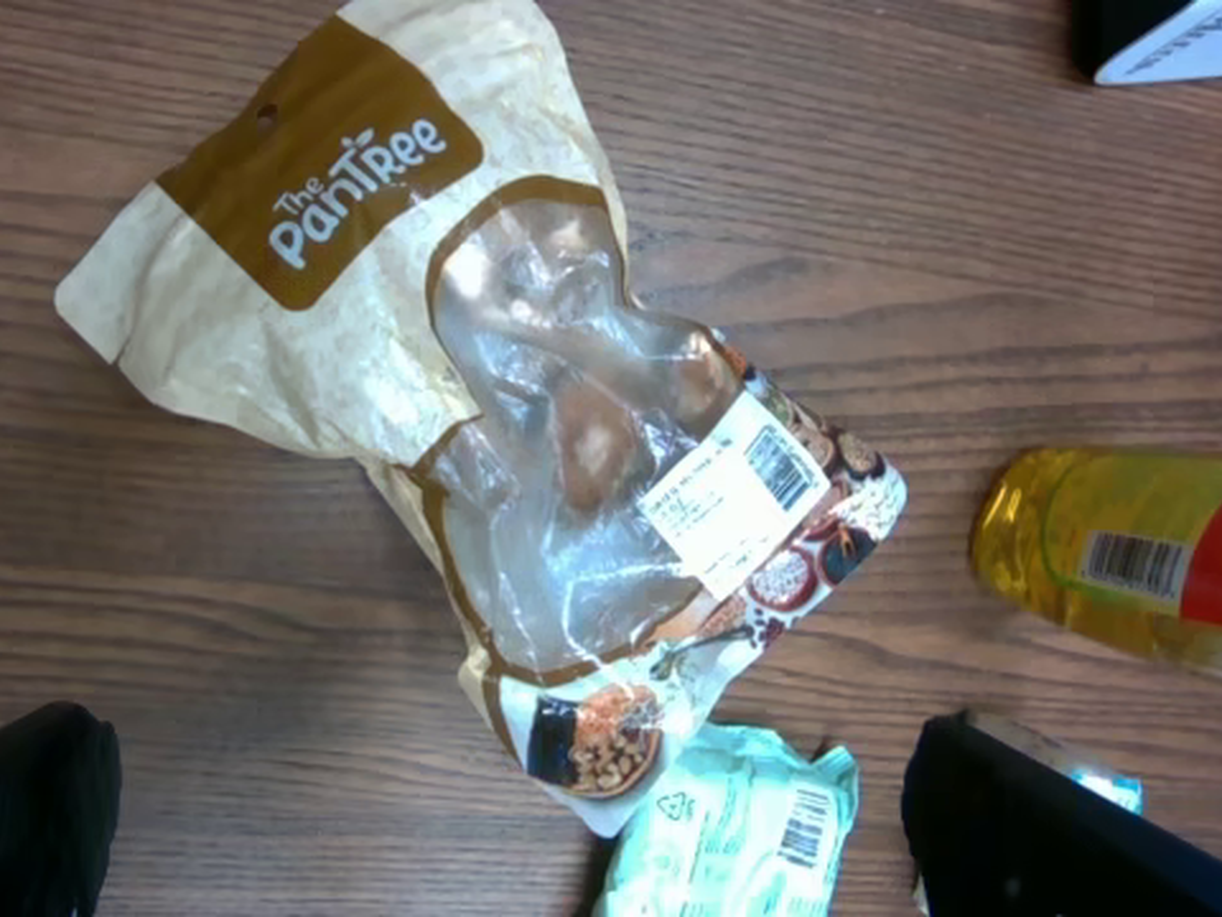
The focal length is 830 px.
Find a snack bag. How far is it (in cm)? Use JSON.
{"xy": [344, 291], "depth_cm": 20.0}
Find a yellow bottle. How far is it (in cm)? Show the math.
Pixel: (1149, 546)
Edges: (1134, 654), (1184, 454)
Apparent size = sqrt((1184 - 1134)^2 + (654 - 454)^2) = 206 px
Real size: about 6.1 cm
Distance = focal length * real size / apparent size = 830 * 6.1 / 206 = 24.6 cm
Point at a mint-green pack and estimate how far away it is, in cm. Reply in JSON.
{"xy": [742, 824], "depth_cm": 25.9}
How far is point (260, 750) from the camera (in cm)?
25.4
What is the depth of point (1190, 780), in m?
0.315
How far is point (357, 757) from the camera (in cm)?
25.9
